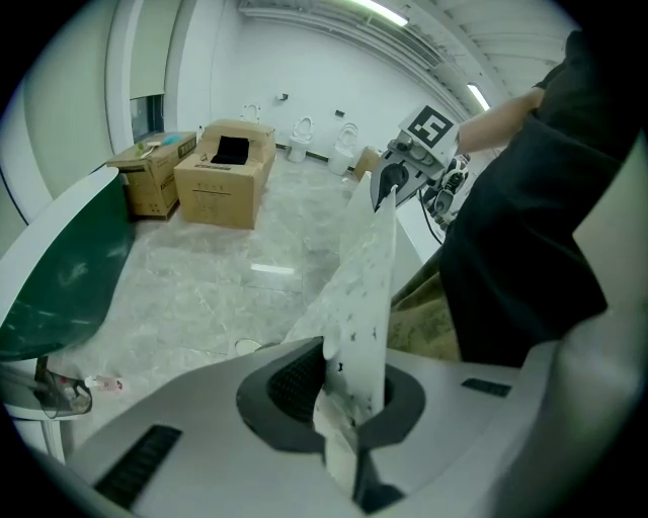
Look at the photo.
distance from camera to the point at 325,118? Round it.

2.5 m.

Work out which of the point at 251,310 and the point at 303,147 is closer to the camera.

The point at 251,310.

Tell me how far into the scene the point at 267,239 sits, measured from the camera. Round it.

1.2 m.

Tell me how far it is between the point at 408,262 and the point at 325,118. Round it.

3.4 m.

depth of the point at 408,262
Round it.

0.8 m.

Find out if the point at 341,186 is farther than 1.7 m from the camera
Yes or no?

Yes.

Depth estimate for the point at 274,288, please. Round it.

1.0 m.

Report the point-to-point distance between the point at 303,147 and the point at 267,239. Round it.

2.4 m.

